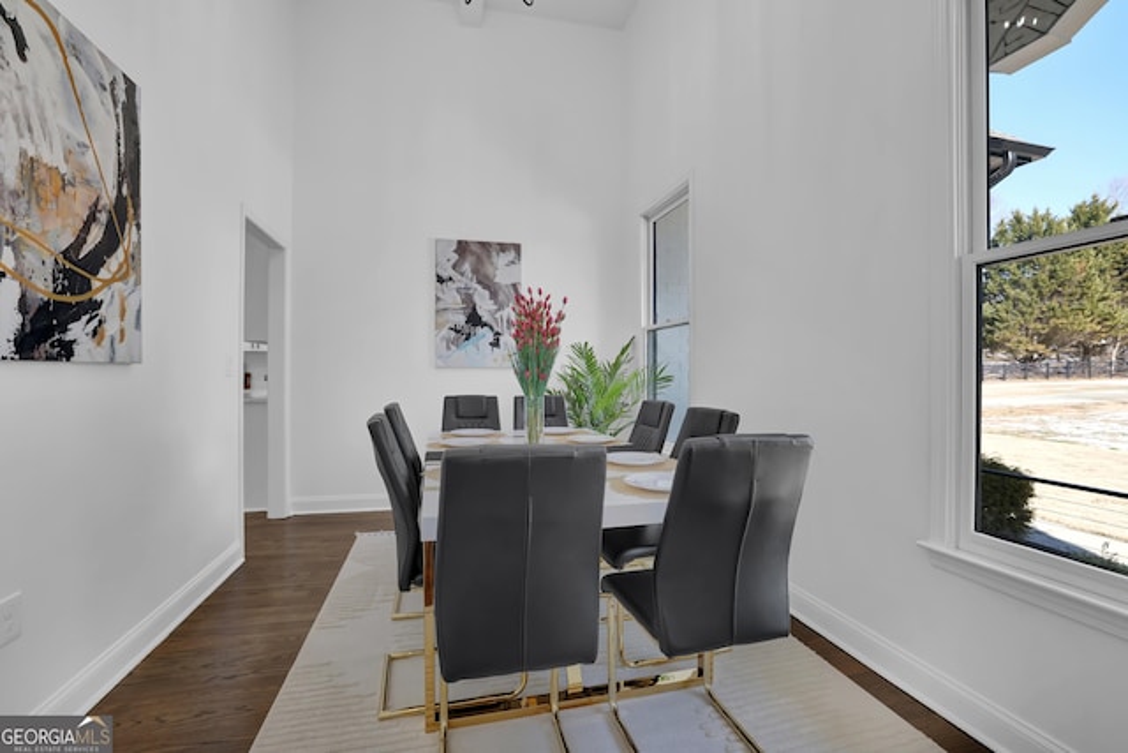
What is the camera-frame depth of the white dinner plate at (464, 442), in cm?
275.6
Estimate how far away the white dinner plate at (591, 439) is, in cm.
288.1
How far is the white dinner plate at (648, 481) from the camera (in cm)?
178.9
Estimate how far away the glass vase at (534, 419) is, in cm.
243.8
